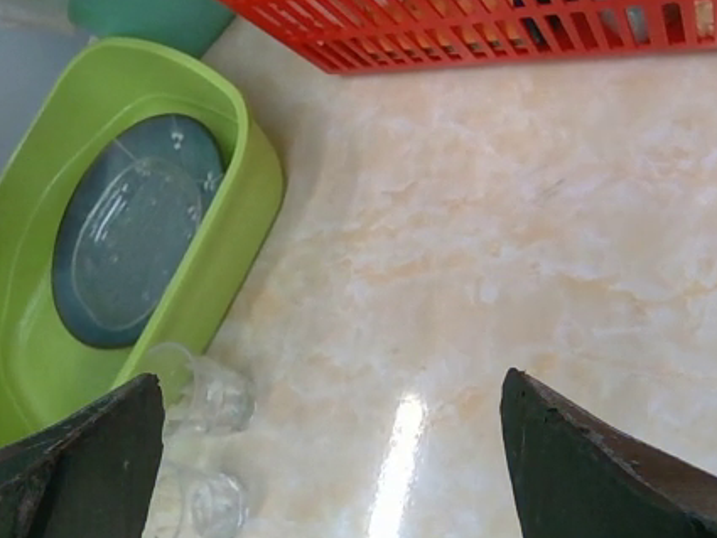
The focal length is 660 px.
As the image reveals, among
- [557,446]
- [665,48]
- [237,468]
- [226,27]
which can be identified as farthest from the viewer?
[226,27]

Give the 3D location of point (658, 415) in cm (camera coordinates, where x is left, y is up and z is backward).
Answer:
(-15.4, -7.6, -33.7)

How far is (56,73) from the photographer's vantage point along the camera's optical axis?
2.546 feet

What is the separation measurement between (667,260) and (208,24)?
44.1cm

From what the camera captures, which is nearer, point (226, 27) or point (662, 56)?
point (662, 56)

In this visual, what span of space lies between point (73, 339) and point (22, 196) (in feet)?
0.468

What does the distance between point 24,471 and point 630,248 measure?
0.348 m

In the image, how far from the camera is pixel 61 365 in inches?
23.47

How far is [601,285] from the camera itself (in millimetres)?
373

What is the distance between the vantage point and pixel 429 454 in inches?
15.51

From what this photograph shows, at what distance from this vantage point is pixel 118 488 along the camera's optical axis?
0.374 ft

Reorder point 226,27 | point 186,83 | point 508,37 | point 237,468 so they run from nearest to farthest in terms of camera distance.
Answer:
1. point 508,37
2. point 237,468
3. point 186,83
4. point 226,27

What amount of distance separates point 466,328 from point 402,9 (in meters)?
0.195

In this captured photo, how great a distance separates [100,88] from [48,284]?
195mm

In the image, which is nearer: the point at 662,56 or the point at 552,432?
the point at 552,432

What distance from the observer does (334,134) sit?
512mm

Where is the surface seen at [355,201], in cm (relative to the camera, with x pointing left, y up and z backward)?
(0.3, 4.8, -48.1)

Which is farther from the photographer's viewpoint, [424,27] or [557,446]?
[424,27]

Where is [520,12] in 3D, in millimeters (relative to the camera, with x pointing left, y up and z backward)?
(-91, 144, -378)

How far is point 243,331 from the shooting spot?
499 mm

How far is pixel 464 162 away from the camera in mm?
444

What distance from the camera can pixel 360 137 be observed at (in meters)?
0.498

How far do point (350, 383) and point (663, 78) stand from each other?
0.877ft
